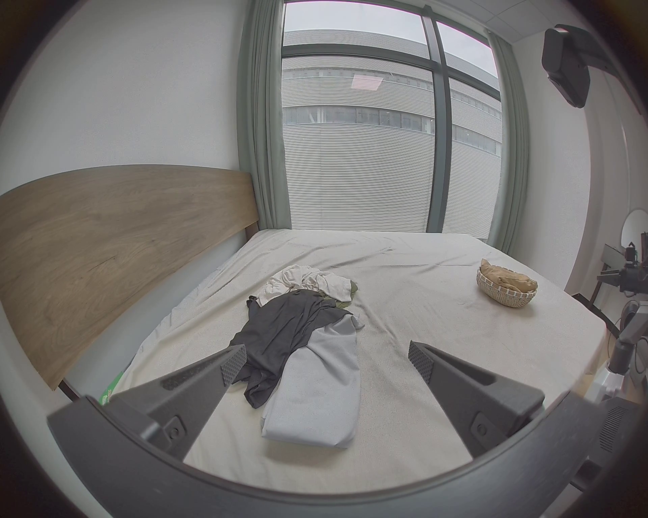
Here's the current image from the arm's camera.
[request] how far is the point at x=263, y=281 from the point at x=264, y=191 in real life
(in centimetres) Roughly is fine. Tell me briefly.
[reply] About 89 cm.
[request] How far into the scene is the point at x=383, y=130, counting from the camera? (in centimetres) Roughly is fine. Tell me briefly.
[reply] The camera is 121 cm from the point at x=383, y=130.
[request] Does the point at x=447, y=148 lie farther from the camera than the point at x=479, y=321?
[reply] Yep.
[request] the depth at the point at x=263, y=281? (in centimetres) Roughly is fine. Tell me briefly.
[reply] The camera is 65 cm from the point at x=263, y=281.
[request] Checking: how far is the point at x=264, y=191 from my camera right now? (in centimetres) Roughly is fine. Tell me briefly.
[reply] Roughly 125 cm.
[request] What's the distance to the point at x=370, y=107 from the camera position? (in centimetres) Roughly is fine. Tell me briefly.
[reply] That's 113 cm.
